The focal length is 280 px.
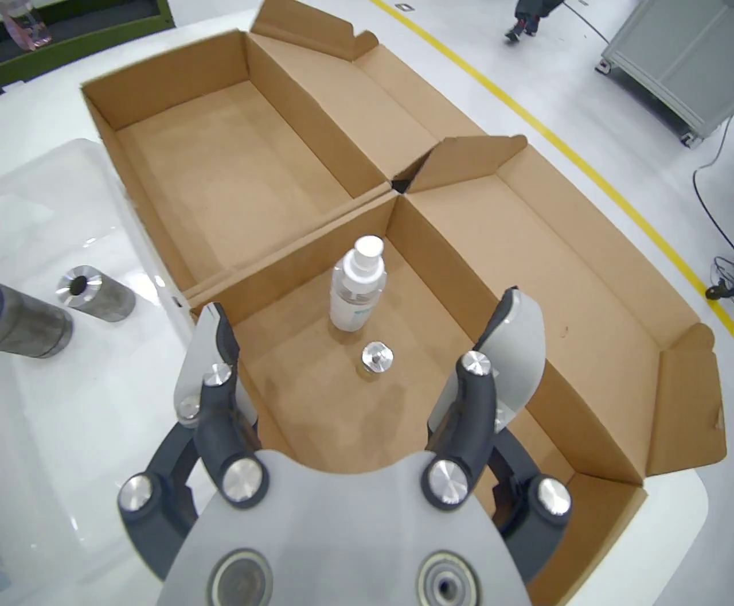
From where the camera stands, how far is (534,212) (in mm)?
353

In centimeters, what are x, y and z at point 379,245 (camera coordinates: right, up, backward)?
(1.2, 2.6, -15.3)

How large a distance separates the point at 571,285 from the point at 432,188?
187 mm

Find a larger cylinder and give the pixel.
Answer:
(31,334)

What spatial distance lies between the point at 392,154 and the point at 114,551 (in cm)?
44.1

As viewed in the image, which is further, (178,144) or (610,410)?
(178,144)

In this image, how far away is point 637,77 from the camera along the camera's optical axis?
1553mm

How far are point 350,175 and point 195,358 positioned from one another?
0.272 metres

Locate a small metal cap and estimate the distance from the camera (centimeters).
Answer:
(376, 360), 25.2 centimeters

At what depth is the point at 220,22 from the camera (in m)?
0.447

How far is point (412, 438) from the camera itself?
0.799ft

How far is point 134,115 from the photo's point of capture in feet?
1.108

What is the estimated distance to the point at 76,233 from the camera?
272 mm

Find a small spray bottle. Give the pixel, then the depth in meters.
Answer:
(357, 289), 0.180 meters

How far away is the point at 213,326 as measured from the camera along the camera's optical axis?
10.3 centimetres

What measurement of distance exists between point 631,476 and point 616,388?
0.071 m

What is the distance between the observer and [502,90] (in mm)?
1452

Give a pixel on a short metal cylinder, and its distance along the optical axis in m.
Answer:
(94, 291), 0.220 m

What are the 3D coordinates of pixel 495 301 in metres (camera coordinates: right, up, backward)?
(0.118, -0.008, -0.231)

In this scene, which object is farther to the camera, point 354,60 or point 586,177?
point 586,177

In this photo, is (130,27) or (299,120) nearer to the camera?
(299,120)
